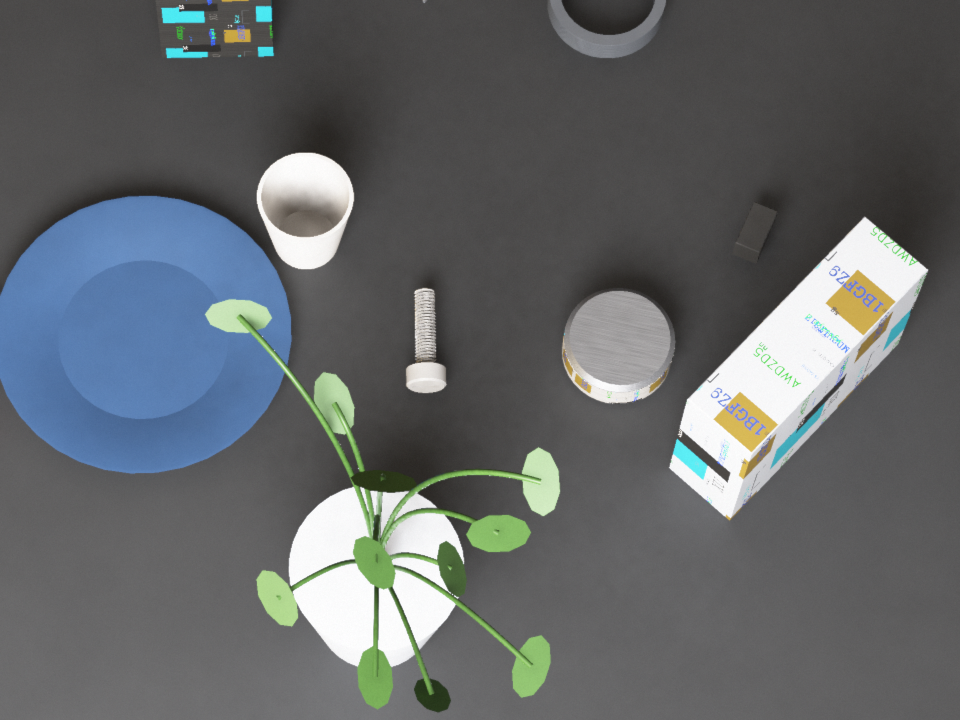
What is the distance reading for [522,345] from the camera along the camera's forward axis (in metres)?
2.740

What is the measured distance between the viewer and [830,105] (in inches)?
111.06

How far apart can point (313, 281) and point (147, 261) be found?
12.9 cm

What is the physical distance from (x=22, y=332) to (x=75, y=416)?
0.260ft

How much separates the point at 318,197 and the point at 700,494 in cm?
37.3

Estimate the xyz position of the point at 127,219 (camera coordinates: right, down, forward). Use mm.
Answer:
(-272, -109, 2750)

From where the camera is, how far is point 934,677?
2659mm

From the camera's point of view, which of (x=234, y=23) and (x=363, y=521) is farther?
(x=234, y=23)

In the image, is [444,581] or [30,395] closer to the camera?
[444,581]

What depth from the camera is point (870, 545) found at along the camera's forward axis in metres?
2.693

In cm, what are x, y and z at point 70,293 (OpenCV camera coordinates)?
(-31.5, -5.1, 273.7)

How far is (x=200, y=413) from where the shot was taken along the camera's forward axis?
270.3 cm

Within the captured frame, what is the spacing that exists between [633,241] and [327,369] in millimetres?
261

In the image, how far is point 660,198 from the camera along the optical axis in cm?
278.8

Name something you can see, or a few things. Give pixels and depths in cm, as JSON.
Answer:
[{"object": "plate", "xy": [140, 335], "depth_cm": 272.8}, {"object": "cup", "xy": [305, 208], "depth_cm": 276.7}]

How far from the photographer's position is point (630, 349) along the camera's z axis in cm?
270.5

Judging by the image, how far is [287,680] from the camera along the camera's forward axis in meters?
2.640
